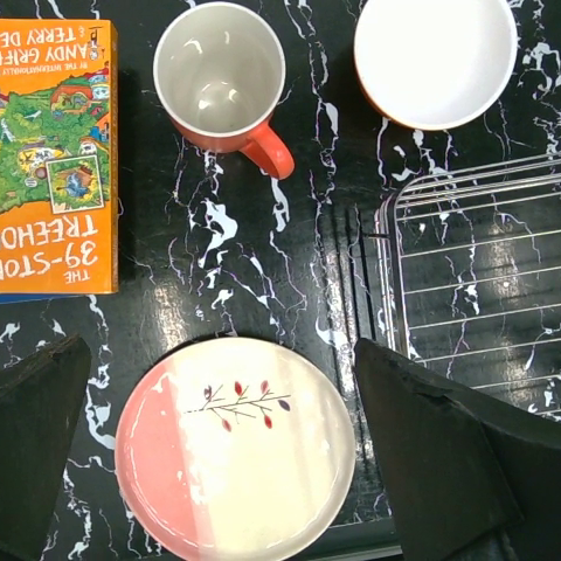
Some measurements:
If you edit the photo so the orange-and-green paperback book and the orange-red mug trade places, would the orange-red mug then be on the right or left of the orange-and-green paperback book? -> Left
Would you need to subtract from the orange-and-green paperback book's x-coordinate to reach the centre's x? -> No
